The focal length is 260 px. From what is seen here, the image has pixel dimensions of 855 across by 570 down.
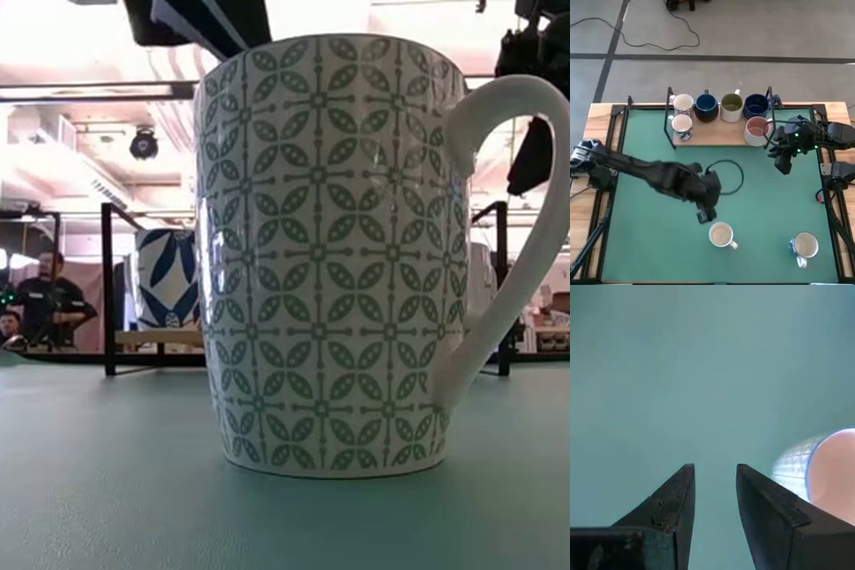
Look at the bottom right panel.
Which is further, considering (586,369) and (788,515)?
(586,369)

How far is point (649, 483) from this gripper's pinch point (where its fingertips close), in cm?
18.4

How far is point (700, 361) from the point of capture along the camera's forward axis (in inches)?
11.74

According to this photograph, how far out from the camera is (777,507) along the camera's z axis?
0.228ft

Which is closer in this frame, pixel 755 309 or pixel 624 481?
pixel 624 481

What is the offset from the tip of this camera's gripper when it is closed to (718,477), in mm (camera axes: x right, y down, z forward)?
(5, 35, 174)

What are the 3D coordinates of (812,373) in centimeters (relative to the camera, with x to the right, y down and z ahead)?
(11.7, -6.3, 31.0)

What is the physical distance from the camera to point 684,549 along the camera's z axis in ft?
0.240

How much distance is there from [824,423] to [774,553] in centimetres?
26.1

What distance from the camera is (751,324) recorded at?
1.017 feet

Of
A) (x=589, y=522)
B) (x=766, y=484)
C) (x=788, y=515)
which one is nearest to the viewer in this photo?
(x=788, y=515)

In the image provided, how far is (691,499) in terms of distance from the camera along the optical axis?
3.29 inches

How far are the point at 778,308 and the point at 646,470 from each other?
24.7 cm

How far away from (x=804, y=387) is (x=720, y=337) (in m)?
0.114

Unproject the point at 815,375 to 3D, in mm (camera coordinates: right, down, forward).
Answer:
(119, -61, 310)

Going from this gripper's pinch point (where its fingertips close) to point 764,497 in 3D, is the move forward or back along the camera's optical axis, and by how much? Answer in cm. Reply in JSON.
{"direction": "back", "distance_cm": 3.4}

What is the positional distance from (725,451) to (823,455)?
104mm

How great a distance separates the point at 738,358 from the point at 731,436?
0.300 feet

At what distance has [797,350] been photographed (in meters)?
0.312

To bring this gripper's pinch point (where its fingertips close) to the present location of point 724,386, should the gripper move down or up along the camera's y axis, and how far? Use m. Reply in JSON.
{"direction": "up", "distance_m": 0.067}

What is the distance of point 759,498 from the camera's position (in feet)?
0.260

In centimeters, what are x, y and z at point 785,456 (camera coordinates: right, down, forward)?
(8.0, 3.2, 29.2)

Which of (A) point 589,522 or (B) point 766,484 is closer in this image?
(B) point 766,484

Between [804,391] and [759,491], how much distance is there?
25.2 centimetres

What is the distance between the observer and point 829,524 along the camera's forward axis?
61mm

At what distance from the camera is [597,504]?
0.876 ft

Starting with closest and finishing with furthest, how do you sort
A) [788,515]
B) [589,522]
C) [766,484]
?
[788,515] → [766,484] → [589,522]
